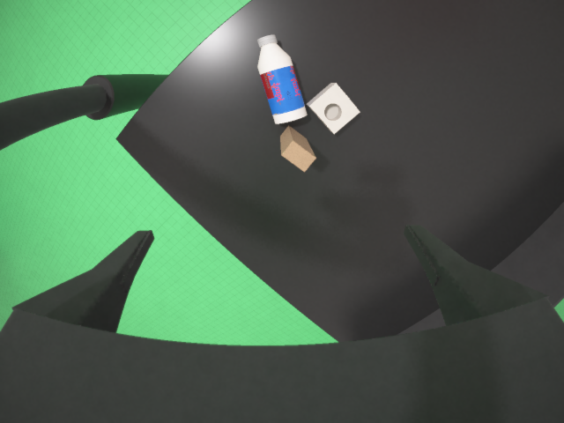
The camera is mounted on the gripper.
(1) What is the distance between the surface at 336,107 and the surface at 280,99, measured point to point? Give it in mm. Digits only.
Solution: 102
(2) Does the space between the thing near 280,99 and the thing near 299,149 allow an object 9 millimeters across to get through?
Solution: yep
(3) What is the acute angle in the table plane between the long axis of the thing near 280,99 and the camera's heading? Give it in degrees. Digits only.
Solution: 14
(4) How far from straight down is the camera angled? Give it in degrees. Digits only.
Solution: 27
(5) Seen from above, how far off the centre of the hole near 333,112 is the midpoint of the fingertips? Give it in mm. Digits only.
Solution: 90
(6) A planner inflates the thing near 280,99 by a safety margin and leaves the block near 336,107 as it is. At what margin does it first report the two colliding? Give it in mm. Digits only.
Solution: 5
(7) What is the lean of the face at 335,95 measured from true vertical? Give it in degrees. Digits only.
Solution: 90
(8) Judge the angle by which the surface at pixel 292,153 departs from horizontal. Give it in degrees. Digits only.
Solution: 0
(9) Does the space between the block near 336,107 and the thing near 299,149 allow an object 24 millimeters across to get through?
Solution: yep
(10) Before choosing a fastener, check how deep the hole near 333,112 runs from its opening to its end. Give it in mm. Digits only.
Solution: 25
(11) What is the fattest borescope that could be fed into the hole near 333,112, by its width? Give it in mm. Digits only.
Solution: 29
